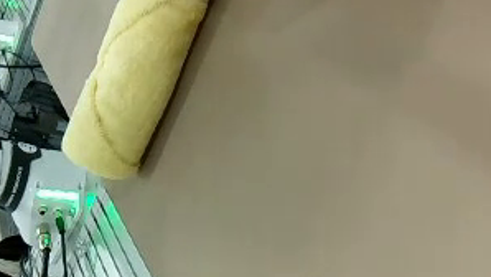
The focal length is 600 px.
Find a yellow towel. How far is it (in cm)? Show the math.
Location: (135, 51)
Edges: (102, 44), (180, 75)
Size in the image = √((180 - 102)² + (75 - 44)²) = 84 px
Actual size ≈ 7.7 cm
Depth = focal length × actual size / size in the image = 600 × 7.7 / 84 = 55.0 cm
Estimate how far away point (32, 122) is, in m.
2.255
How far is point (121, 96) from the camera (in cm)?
53.4
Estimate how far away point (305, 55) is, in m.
0.399
